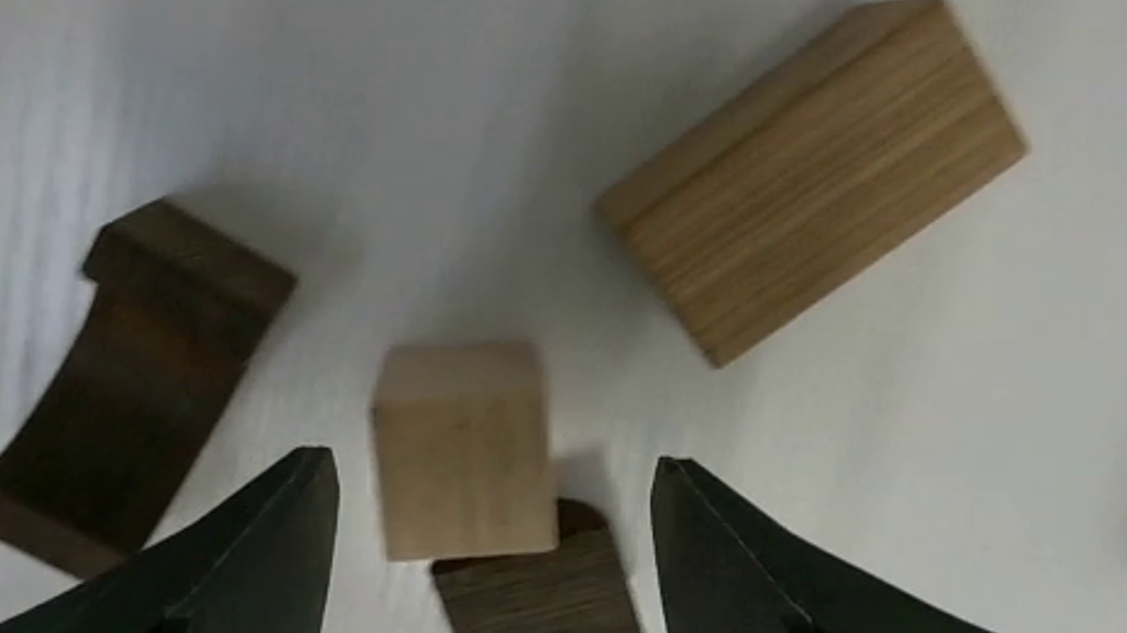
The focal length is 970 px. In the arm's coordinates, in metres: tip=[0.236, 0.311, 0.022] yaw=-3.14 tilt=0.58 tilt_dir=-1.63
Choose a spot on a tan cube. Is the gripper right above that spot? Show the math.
Tan cube: at (460, 424)
Going straight down, the gripper lands at: (482, 466)
Error right in the picture ≈ -0.003 m
Error up in the picture ≈ 0.007 m
Picture right, in the arm's axes = (cos(yaw), sin(yaw)) = (cos(-3.14), sin(-3.14)) = (-1.000, -0.002)
Picture up, in the arm's axes = (-sin(yaw), cos(yaw)) = (0.002, -1.000)
Move = error right × picture right + error up × picture up = -0.003 × (-1.000, -0.002) + 0.007 × (0.002, -1.000) = (0.003, -0.007) m
New position = tip + move = (0.236, 0.311) + (0.003, -0.007) = (0.239, 0.304) m
Distance to move = √(0.003² + (-0.007)²) = 0.008 m
Lined up (within 0.02 m)? 0.008 < 0.02, so yes
